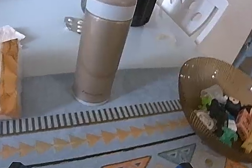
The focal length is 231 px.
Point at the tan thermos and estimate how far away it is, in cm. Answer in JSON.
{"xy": [101, 45], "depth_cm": 32.0}
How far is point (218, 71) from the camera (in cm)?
47.7
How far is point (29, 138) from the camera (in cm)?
33.9
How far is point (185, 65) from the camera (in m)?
0.427
